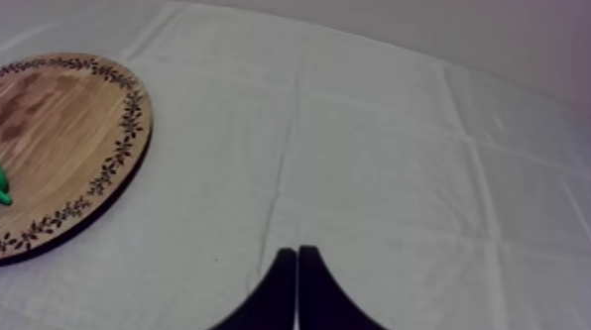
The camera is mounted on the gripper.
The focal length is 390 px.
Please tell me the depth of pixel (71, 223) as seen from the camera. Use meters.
0.267 meters
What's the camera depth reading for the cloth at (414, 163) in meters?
0.410 meters
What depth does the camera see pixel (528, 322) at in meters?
0.287 meters
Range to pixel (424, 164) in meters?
0.414 meters
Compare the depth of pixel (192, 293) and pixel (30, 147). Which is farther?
Pixel (30, 147)
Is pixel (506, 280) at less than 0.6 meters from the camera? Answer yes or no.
Yes
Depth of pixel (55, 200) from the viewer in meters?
0.282 meters
